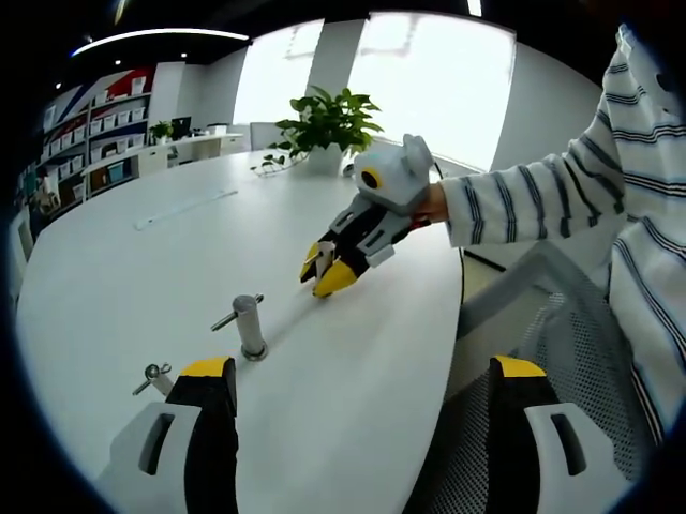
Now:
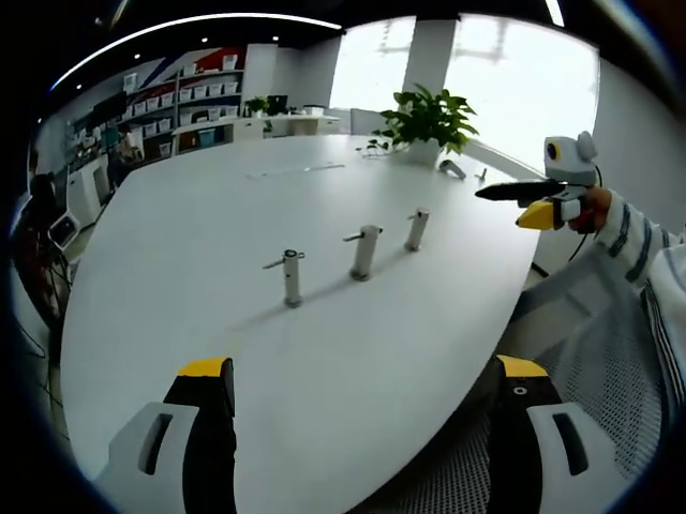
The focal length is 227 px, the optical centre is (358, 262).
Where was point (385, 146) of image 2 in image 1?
[281, 160]
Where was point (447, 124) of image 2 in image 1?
[349, 126]
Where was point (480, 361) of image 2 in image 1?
[429, 420]
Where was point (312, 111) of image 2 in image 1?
[215, 131]
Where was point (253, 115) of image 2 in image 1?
[158, 142]
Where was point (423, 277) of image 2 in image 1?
[336, 331]
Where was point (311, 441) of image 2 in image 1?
out of view
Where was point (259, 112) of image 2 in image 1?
[164, 138]
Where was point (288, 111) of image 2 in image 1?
[192, 134]
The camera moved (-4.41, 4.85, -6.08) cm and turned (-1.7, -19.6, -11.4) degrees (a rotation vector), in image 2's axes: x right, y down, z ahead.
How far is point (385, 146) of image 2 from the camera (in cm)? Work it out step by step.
Same point in image 1: (281, 160)
Lens distortion: too large to triangulate
Depth by eye ≈ 75.9 cm
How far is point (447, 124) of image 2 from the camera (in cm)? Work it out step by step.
Same point in image 1: (349, 126)
Lens distortion: too large to triangulate
Depth by eye ≈ 76.7 cm
